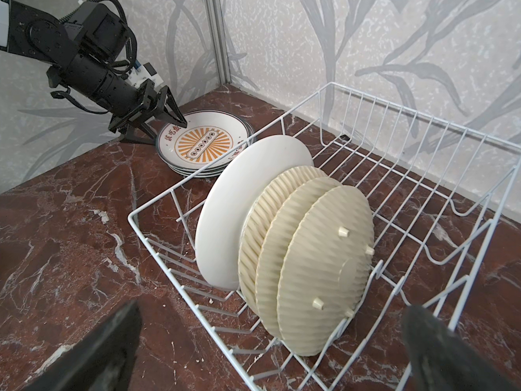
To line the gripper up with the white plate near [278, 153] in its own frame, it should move 0.9 centimeters to the right and 4.0 centimeters down.
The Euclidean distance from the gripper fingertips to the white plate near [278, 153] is 22.5 centimeters.
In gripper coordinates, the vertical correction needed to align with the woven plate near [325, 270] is 11.6 centimeters down.
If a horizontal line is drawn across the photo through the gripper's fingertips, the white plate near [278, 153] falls above it.
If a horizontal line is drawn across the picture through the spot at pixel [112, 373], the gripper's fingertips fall above it.
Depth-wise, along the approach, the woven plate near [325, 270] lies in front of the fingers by 12.7 centimeters.
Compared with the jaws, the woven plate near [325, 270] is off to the right.
